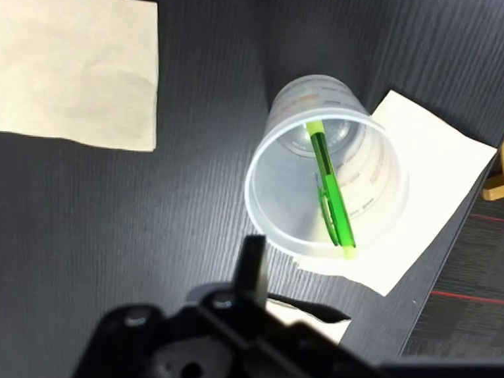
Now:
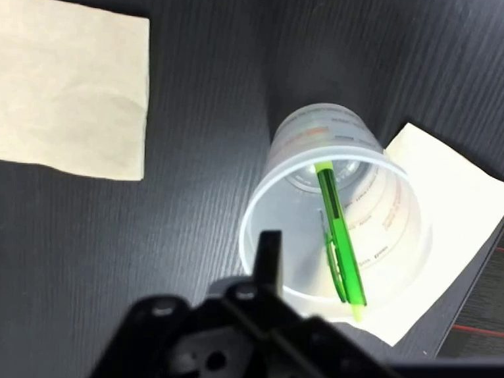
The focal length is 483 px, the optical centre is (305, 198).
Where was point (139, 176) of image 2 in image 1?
[152, 146]
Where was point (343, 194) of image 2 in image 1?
[335, 157]
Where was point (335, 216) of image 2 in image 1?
[327, 173]
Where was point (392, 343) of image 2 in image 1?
[384, 293]
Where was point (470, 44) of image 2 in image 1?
[443, 17]
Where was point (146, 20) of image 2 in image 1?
[154, 4]
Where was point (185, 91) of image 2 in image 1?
[191, 68]
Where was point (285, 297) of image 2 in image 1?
[286, 244]
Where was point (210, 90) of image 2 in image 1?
[213, 66]
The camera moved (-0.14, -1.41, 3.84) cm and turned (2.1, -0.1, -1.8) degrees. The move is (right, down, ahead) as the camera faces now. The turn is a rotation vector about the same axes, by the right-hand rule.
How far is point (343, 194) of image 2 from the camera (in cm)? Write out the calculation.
Match in image 1: (335, 157)
Lens distortion: small
Corrected for the turn = (335, 157) rotated by (-2.1, 0.1, 1.8) degrees = (337, 176)
Shift in y = 176 − 194 = -18 px
Pixels from centre = 176 − 198 = -22 px
Depth = (focal length × move down − pixels from centre × move ahead) / shift = (483 × (-1.41) − (-22) × 3.84) / (-18) = (-681.03 − (-84.48)) / (-18) = -596.55 / (-18) = 33.1 cm
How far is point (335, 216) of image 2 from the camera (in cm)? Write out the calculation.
Match in image 1: (327, 173)
Lens distortion: small
Corrected for the turn = (327, 173) rotated by (-2.1, 0.1, 1.8) degrees = (328, 191)
Shift in y = 191 − 216 = -25 px
Pixels from centre = 191 − 198 = -7 px
Depth = (focal length × move down − pixels from centre × move ahead) / shift = (483 × (-1.41) − (-7) × 3.84) / (-25) = (-681.03 − (-26.88)) / (-25) = -654.15 / (-25) = 26.2 cm
